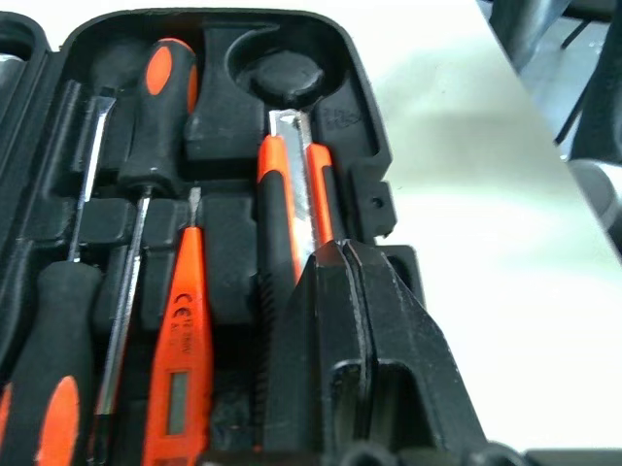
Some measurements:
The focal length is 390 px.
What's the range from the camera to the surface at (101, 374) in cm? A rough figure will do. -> 12 centimetres
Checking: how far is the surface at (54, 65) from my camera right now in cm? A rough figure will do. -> 17 centimetres
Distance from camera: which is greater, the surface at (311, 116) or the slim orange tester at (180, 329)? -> the surface at (311, 116)
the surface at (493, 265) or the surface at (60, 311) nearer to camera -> the surface at (60, 311)
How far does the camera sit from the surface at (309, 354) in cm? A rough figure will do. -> 6 centimetres
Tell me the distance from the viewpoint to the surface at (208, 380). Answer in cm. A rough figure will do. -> 12 centimetres
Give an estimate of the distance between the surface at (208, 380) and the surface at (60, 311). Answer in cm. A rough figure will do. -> 5 centimetres
